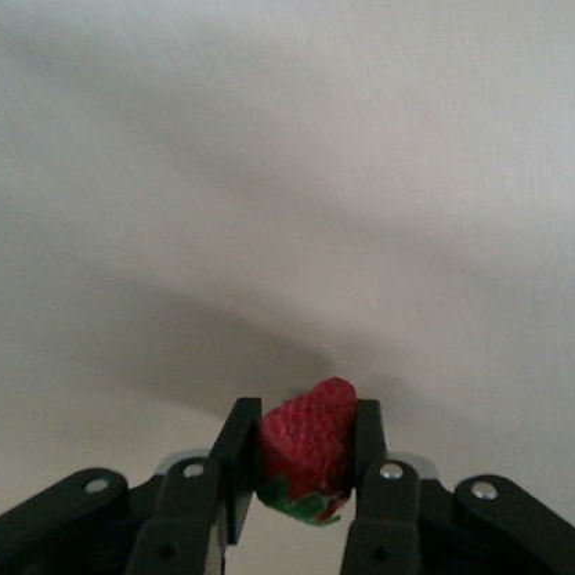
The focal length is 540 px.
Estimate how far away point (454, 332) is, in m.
0.168
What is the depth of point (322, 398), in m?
0.146
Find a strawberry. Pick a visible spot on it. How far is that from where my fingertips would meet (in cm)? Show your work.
Where the fingertips would meet: at (306, 451), depth: about 16.4 cm
Strawberry: at (306, 436), depth: about 13.5 cm
Forward = object depth - fingertip depth = 13.5 - 16.4 = -2.9 cm
Right of the fingertips: about 0.2 cm
Down from the fingertips: about -1.5 cm
Distance = sqrt(forward^2 + right^2 + down^2) = sqrt((-2.9)^2 + 0.2^2 + (-1.5)^2) = 3.3 cm
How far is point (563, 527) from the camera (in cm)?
9.9
